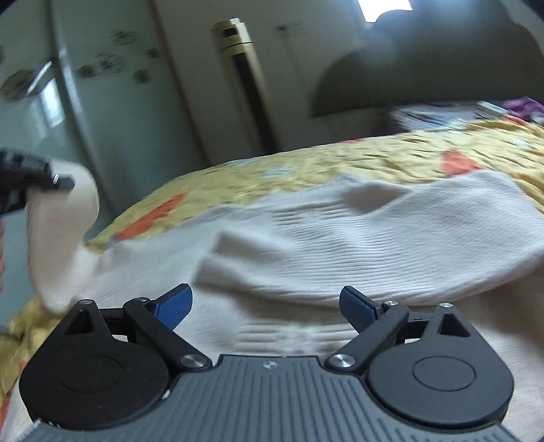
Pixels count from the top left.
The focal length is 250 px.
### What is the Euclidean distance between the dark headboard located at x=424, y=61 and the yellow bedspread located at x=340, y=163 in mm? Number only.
1177

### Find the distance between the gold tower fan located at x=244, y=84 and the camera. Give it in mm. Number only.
885

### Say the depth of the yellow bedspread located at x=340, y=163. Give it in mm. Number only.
472

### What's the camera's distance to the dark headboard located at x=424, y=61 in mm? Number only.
967

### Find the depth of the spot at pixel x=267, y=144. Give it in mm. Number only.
1003

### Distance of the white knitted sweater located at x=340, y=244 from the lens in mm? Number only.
224

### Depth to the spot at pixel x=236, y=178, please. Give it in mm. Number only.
586

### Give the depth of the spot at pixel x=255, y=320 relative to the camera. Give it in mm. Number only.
189

